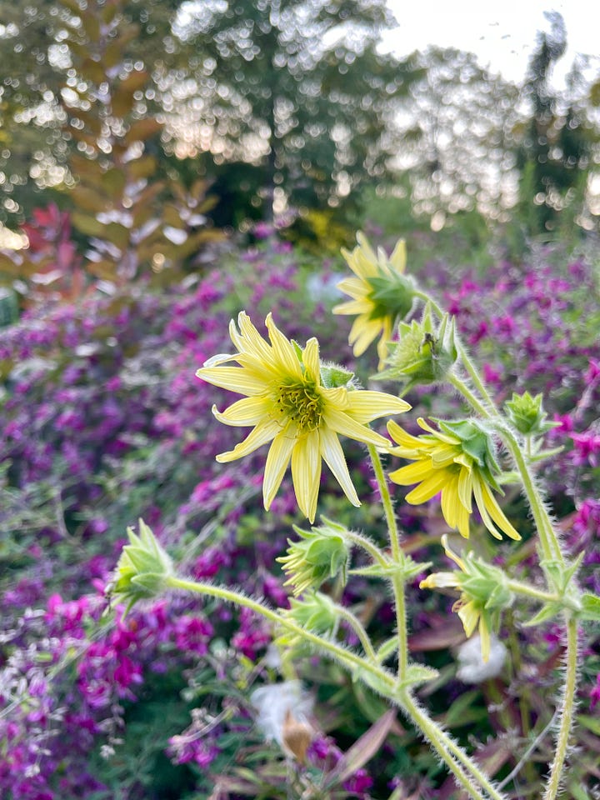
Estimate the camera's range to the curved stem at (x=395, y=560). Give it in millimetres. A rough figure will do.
273
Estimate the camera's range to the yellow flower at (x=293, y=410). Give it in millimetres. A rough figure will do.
265
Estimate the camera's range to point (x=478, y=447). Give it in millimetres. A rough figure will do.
250
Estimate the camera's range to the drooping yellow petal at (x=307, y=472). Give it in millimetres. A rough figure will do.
258
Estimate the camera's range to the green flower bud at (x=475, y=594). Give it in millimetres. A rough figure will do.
248
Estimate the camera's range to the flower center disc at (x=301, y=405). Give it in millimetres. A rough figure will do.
263
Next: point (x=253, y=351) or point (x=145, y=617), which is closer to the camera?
point (x=253, y=351)
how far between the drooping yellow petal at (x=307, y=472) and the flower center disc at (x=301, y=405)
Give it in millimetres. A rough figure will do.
22
